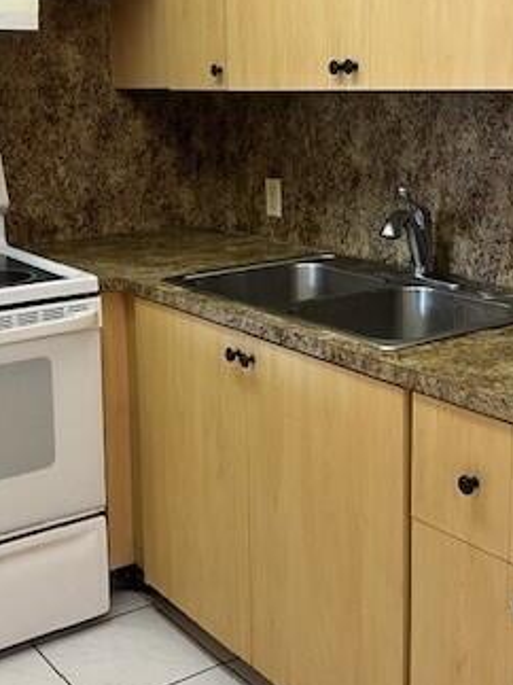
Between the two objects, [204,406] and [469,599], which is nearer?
[469,599]

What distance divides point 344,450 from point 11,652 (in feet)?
3.64

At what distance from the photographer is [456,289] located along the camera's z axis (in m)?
2.25

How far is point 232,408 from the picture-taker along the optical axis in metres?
2.16

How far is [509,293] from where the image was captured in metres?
2.20

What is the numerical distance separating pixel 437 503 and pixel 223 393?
0.64 meters

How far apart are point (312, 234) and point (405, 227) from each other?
0.47 meters

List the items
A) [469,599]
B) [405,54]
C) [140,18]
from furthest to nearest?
[140,18], [405,54], [469,599]

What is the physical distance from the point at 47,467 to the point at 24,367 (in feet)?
0.83

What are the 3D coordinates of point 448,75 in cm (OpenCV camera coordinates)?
(36, -50, 187)

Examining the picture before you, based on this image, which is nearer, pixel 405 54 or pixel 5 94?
pixel 405 54

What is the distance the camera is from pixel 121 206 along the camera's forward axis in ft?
10.1

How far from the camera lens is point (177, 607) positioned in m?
2.58

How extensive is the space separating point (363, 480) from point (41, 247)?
148 cm

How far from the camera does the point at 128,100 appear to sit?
303 centimetres

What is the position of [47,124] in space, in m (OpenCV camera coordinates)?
(-0.61, -0.64, 2.91)

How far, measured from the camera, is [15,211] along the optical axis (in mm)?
2908

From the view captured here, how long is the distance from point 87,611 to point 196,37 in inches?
58.3

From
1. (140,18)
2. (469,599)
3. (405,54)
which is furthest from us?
(140,18)

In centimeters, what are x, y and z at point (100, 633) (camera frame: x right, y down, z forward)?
(-39, 72, 256)

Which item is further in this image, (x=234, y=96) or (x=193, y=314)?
(x=234, y=96)

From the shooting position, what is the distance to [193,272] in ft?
8.08

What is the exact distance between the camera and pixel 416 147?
240 centimetres
